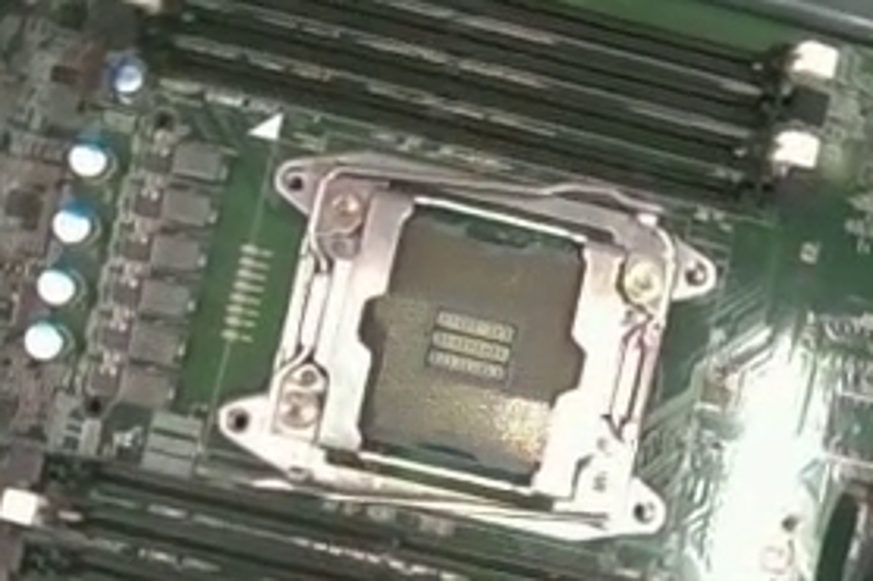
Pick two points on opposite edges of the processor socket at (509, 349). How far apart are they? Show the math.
Actual span ≈ 8.4 cm
Endpoints: (290, 309), (652, 376)
Apparent span = √((652 - 290)² + (376 - 309)²) = 368 px
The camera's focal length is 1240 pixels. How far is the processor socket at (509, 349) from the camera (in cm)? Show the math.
Depth = focal length × actual span / apparent span = 1240 × 8.4 / 368 = 28.3 cm
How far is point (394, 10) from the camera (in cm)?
28.2
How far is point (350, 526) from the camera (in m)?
0.277
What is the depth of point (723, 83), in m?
0.289
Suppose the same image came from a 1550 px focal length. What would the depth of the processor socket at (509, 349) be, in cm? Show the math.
Depth = focal length × actual span / apparent span = 1550 × 8.4 / 368 = 35.4 cm
